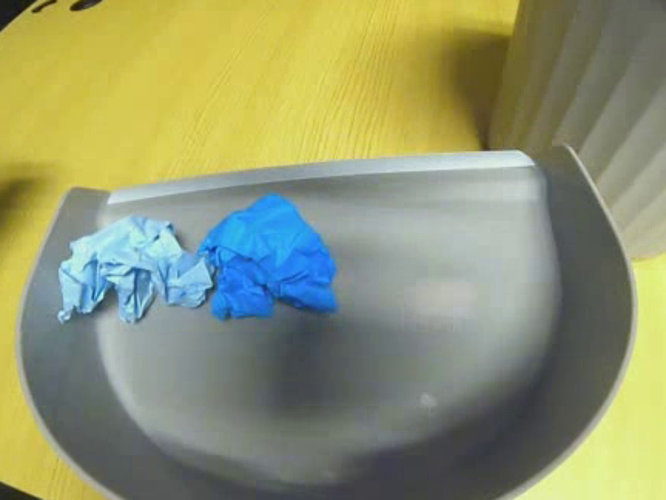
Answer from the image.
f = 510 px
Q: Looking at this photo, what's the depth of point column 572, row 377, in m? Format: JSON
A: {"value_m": 0.135}
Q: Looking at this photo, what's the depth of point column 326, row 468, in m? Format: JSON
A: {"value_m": 0.144}
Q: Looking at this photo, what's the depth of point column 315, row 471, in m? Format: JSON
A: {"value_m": 0.143}
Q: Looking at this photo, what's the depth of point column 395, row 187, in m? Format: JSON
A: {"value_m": 0.181}
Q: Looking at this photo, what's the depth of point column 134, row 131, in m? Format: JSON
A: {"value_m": 0.368}
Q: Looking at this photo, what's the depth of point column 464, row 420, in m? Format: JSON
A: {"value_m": 0.148}
